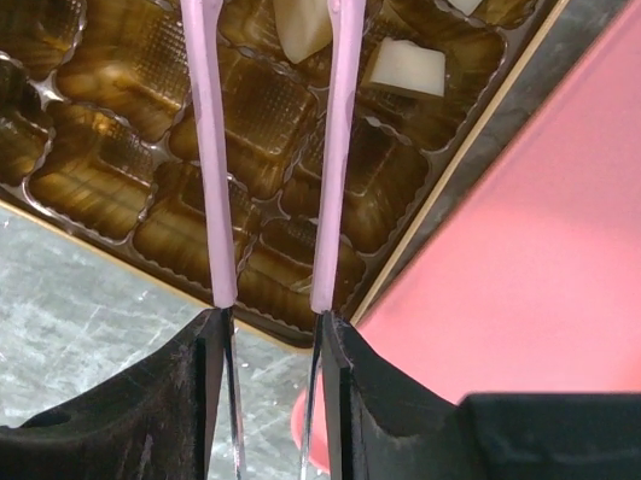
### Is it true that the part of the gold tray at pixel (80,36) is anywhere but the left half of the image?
no

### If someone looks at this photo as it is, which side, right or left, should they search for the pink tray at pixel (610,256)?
right

